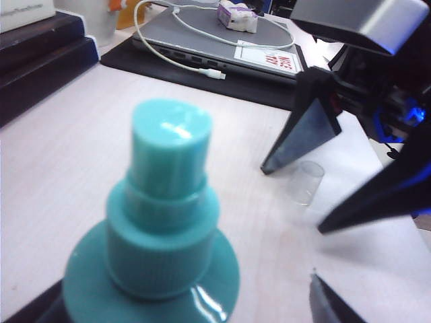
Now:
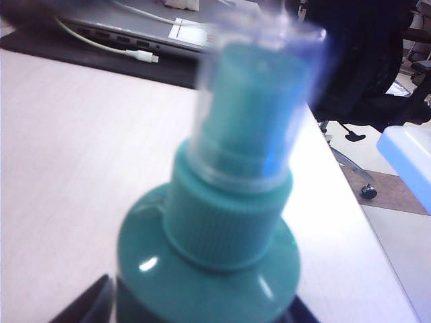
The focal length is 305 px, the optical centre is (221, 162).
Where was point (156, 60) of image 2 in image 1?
[223, 77]
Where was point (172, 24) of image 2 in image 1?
[235, 46]
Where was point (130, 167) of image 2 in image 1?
[213, 164]
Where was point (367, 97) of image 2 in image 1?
hidden
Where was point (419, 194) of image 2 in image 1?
out of view
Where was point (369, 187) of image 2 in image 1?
hidden
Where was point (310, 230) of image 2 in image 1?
hidden
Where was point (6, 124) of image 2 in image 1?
[119, 126]
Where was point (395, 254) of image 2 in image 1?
out of view
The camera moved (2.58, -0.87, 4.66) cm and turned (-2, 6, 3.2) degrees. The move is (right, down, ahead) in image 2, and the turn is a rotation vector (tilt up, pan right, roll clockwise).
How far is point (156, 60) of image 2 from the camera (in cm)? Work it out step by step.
Same point in image 1: (223, 77)
Lens distortion: small
Corrected for the turn = (223, 77) rotated by (2, -6, -3.2) degrees = (186, 66)
Disparity in x = 186 - 156 = 30 px
Pixels from centre = 186 - 221 = -35 px
Depth = (focal length · move right - pixels from centre · move ahead) / disparity = (305 · 2.58 - (-35) · 4.66) / 30 = (786.9 - (-163.1)) / 30 = 950 / 30 = 31.7 cm
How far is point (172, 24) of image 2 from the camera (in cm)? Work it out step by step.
Same point in image 1: (235, 46)
Lens distortion: small
Corrected for the turn = (235, 46) rotated by (2, -6, -3.2) degrees = (196, 34)
Disparity in x = 196 - 172 = 24 px
Pixels from centre = 196 - 221 = -25 px
Depth = (focal length · move right - pixels from centre · move ahead) / disparity = (305 · 2.58 - (-25) · 4.66) / 24 = (786.9 - (-116.5)) / 24 = 903.4 / 24 = 37.6 cm
